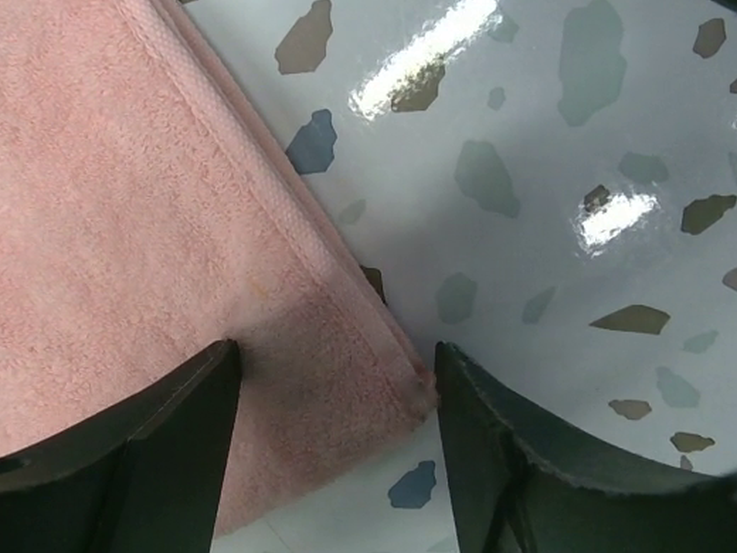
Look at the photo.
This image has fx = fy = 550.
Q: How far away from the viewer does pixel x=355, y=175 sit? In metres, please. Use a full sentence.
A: In this image, the depth of pixel x=355, y=175 is roughly 0.145m.
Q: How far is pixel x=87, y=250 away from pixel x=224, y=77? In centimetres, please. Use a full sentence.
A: From pixel x=87, y=250 to pixel x=224, y=77 it is 5.8cm.
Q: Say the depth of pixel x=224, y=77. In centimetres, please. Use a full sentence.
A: The estimated depth of pixel x=224, y=77 from the camera is 14.2cm.
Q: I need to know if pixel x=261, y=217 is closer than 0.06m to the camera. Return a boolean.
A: False
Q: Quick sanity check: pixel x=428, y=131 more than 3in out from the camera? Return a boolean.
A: True
